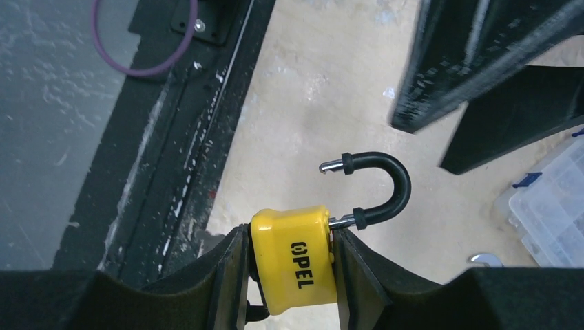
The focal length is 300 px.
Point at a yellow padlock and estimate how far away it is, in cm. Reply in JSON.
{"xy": [292, 256], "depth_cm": 13.4}
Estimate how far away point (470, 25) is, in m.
0.117
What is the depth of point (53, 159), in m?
0.337
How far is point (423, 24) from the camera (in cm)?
12.4
